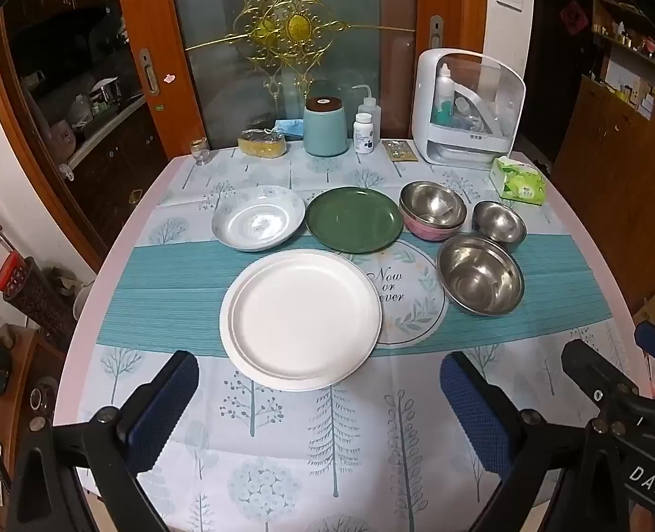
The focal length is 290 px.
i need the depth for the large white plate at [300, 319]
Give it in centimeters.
About 40.3 centimeters

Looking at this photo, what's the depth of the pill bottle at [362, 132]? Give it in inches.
About 25.7 inches

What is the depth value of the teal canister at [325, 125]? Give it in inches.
About 24.5 inches

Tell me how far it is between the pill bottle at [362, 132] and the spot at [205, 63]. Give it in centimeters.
About 46.9 centimeters

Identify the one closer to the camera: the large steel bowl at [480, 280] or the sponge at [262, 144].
The large steel bowl

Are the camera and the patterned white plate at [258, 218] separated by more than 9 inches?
Yes

